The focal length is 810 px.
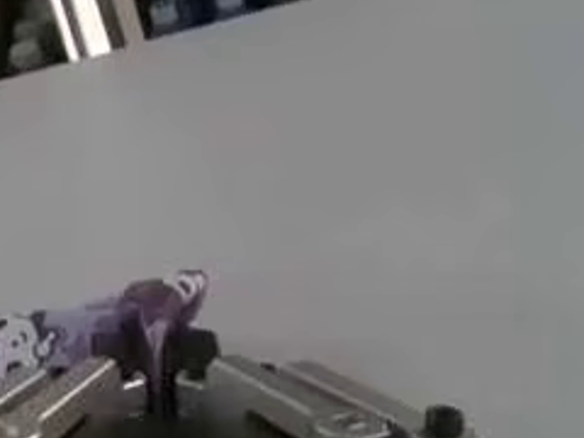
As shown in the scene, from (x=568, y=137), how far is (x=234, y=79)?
0.495 feet

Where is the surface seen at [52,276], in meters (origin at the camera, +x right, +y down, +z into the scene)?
(-0.093, 0.023, 0.305)

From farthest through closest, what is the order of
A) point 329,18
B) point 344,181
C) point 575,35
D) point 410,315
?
1. point 329,18
2. point 575,35
3. point 344,181
4. point 410,315

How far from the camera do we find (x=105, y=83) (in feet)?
1.341

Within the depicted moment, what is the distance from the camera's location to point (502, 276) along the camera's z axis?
0.898ft

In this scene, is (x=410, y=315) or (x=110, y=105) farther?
(x=110, y=105)

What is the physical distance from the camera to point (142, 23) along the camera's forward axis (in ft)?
3.329

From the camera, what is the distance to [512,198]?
0.300 m

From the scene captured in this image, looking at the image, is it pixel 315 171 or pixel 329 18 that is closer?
pixel 315 171

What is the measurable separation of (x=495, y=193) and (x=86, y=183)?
166 mm

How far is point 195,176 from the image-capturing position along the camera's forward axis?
33.7 cm

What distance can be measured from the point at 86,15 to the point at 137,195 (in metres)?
0.582

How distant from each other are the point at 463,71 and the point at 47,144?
0.627ft

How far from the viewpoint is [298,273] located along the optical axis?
11.30 inches

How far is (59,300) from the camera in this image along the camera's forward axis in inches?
11.61

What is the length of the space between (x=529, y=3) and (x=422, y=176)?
131 millimetres

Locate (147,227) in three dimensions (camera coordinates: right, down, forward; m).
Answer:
(-0.058, 0.003, 0.317)

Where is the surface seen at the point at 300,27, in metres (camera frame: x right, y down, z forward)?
(0.003, -0.098, 0.416)

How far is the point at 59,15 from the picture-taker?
2.741ft

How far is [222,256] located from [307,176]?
0.051m

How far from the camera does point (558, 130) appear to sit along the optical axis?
0.323 m

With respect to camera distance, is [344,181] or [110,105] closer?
[344,181]

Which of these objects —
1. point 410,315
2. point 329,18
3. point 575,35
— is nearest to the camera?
point 410,315
